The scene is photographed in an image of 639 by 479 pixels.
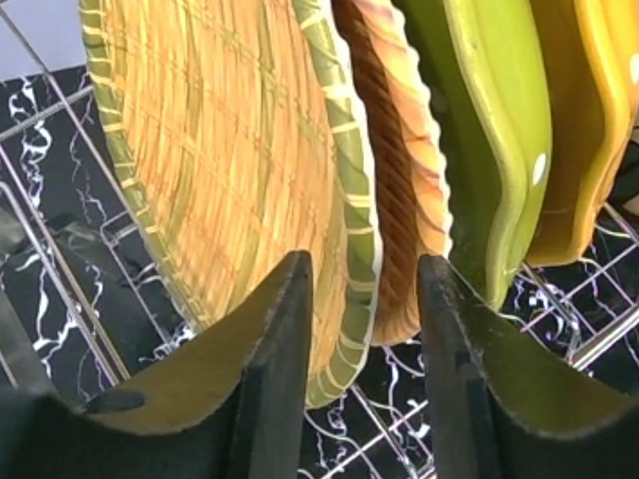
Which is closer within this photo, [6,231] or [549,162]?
[549,162]

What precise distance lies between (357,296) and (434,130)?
0.138 ft

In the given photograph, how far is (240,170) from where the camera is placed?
0.726ft

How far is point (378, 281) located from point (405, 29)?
0.06 m

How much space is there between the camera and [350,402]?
56.5 centimetres

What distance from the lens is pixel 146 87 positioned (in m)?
0.24

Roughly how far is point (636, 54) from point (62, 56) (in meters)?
0.63

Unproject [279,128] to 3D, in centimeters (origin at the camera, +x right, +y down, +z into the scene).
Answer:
(-1.0, -3.0, 18.8)

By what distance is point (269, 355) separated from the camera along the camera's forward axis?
0.09m

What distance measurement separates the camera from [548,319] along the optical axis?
0.57m

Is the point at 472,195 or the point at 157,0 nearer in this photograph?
the point at 472,195

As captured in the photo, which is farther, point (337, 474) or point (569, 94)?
point (337, 474)

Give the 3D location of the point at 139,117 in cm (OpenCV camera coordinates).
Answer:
(-6.3, -4.3, 25.2)

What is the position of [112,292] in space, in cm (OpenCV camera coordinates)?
(-17.2, 4.3, 61.0)

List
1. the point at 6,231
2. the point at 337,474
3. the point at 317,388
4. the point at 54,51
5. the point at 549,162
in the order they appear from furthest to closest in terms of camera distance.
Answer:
the point at 54,51
the point at 337,474
the point at 6,231
the point at 317,388
the point at 549,162

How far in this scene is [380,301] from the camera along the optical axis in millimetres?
163

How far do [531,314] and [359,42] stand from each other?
1.576ft

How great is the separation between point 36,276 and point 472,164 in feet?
1.81

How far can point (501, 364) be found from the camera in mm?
84

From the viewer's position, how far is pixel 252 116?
7.93 inches

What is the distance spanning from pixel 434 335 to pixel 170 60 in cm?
15.1

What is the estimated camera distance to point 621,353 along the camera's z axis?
557 millimetres

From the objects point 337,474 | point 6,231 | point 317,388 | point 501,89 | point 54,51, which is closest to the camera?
point 501,89
